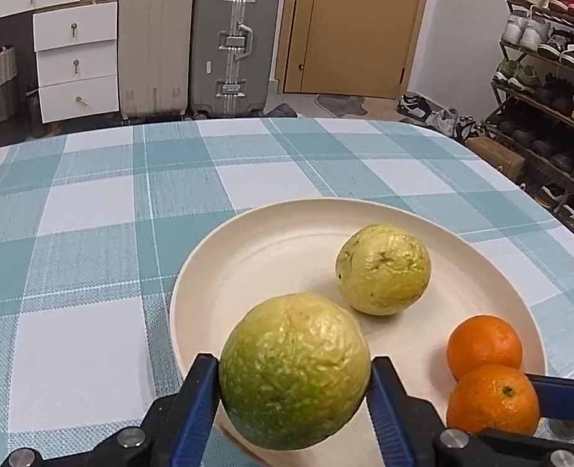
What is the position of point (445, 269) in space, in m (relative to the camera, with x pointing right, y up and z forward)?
(0.106, -0.023, 0.240)

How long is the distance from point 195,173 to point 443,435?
298 mm

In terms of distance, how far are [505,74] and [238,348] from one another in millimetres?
2269

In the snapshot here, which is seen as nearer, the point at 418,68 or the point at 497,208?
the point at 497,208

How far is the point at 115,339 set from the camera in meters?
0.177

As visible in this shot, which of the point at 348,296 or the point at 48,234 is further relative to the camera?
the point at 48,234

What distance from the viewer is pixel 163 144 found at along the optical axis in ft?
1.221

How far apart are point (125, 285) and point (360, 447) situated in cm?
15.5

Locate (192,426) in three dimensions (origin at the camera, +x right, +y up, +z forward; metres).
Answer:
(-0.023, -0.045, 0.079)

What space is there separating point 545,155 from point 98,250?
187.0cm

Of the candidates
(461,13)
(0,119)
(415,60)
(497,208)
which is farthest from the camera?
(415,60)

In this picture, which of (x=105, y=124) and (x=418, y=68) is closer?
(x=105, y=124)

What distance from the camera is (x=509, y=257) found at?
0.284 m

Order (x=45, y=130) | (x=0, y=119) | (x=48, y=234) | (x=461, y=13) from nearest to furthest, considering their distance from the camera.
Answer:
(x=48, y=234)
(x=0, y=119)
(x=45, y=130)
(x=461, y=13)

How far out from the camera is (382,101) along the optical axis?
3043 mm

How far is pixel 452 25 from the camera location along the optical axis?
2.488m

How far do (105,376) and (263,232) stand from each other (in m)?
0.127

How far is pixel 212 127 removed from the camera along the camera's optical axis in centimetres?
42.6

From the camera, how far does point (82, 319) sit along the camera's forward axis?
0.599ft

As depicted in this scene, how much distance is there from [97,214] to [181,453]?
0.770 ft

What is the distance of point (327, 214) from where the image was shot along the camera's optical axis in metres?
0.261

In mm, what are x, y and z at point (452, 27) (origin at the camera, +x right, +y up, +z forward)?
(1284, 1658, 2500)

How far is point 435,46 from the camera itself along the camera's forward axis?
2748mm
